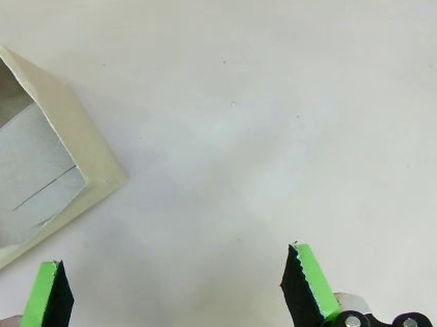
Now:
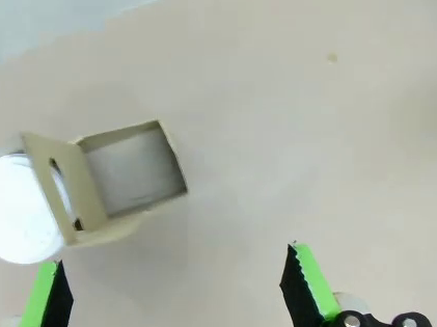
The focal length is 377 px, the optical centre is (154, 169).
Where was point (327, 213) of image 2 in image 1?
[392, 149]
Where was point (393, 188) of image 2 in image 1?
out of view
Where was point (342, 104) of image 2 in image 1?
out of view
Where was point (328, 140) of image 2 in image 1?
[352, 24]
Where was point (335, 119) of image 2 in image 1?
out of view
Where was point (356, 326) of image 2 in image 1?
on the gripper
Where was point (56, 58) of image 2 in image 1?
out of view
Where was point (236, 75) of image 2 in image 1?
out of view
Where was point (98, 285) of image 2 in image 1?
out of view
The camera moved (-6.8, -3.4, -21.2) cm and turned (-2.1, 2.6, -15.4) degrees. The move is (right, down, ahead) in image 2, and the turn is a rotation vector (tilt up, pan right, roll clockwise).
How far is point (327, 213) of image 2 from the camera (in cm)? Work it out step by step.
Match in image 1: (392, 149)
Lens distortion: too large to triangulate
Depth ≈ 43.8 cm
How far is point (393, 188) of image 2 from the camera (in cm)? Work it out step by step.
Match in image 1: out of view, so can't triangulate
Depth ≈ 43.2 cm
